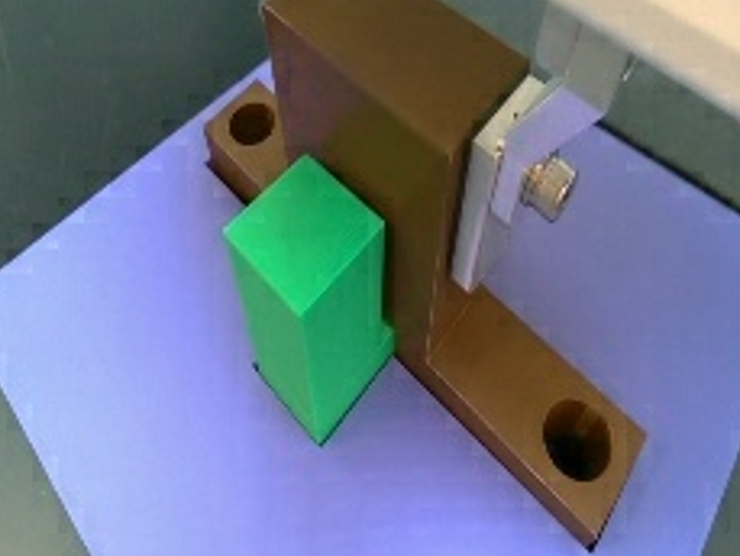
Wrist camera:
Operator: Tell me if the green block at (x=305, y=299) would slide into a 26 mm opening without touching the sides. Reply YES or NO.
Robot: NO
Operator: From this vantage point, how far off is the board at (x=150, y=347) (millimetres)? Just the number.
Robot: 177
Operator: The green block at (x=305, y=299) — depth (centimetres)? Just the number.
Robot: 12.2
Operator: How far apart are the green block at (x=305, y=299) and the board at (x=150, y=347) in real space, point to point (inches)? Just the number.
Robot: 3.3
